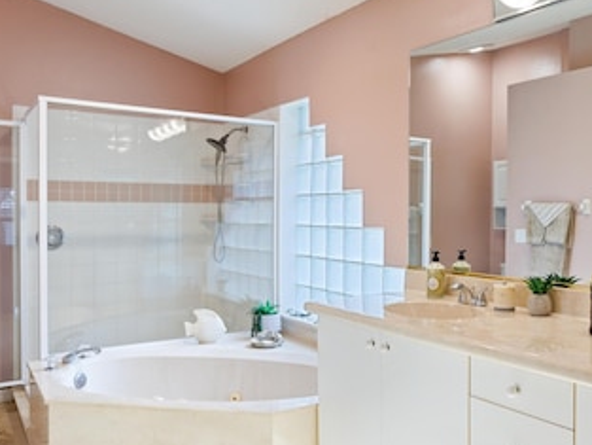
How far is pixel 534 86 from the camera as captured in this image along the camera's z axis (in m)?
2.09

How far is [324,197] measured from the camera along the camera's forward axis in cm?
351

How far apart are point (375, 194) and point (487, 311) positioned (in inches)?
40.7

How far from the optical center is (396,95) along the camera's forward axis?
2812 mm

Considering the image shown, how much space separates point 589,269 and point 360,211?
1444mm

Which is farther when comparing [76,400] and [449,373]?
[76,400]

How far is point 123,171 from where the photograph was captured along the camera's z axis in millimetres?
3738

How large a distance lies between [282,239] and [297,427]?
5.33 feet

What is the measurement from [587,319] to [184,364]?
2.30 m

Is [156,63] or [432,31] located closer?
[432,31]

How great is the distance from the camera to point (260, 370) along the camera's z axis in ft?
10.6

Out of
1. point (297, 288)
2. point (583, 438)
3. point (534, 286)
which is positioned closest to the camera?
point (583, 438)

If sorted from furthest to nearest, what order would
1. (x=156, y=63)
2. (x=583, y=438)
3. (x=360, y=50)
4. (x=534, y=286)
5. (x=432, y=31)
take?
(x=156, y=63)
(x=360, y=50)
(x=432, y=31)
(x=534, y=286)
(x=583, y=438)

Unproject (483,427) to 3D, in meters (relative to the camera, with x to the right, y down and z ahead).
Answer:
(0.54, 0.59, 1.57)

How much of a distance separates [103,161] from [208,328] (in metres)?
1.17

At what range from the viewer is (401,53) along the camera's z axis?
277 centimetres

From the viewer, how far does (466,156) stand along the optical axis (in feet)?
7.89

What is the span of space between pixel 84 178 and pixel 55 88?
1045 millimetres

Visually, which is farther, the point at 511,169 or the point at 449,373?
the point at 511,169

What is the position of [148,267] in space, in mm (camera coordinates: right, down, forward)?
(-888, 286, 3825)

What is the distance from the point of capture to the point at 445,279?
8.12 feet

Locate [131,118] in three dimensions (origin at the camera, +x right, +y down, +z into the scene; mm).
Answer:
(-944, -624, 3666)

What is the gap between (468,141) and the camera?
2.40 metres
